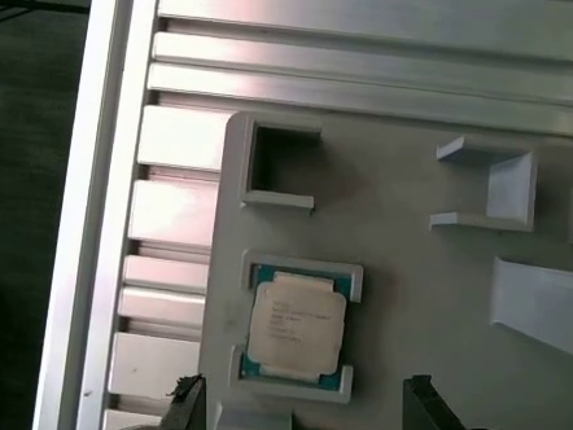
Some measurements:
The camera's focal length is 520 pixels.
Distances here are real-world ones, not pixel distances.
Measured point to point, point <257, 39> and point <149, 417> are 20.4 cm apart.
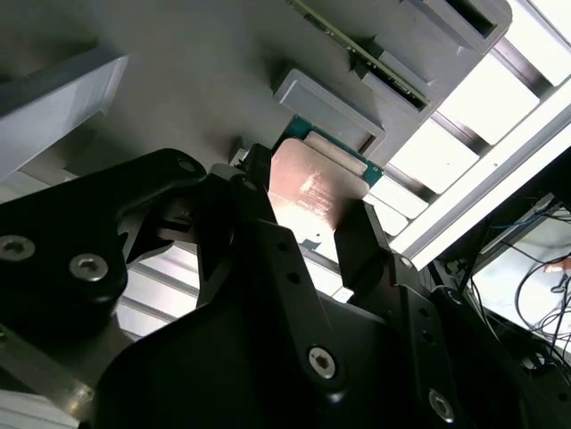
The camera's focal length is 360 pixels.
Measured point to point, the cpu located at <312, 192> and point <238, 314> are 8.0 cm apart.
